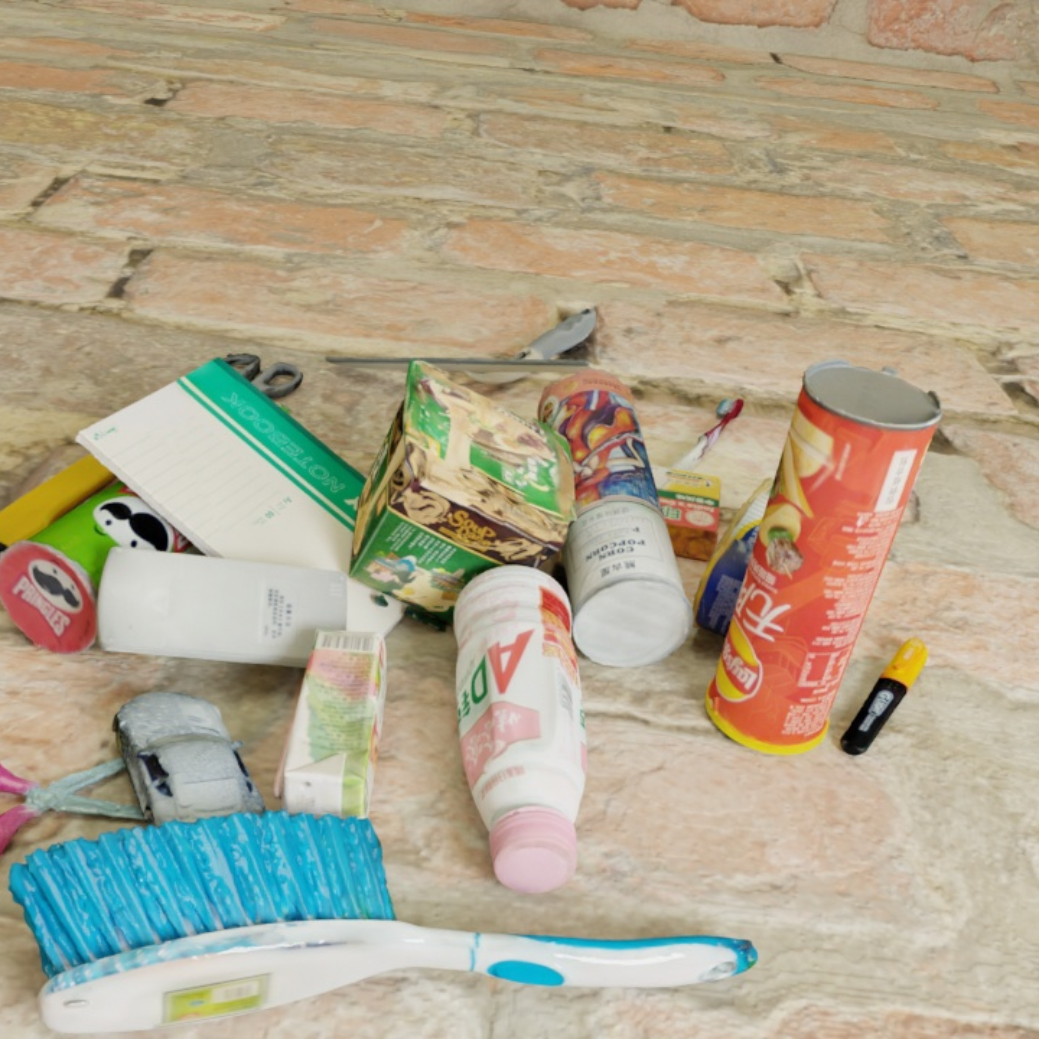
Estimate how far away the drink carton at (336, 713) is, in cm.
67.2
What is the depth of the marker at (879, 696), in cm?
78.4
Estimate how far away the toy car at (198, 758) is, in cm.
65.1
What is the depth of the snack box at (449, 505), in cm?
80.3
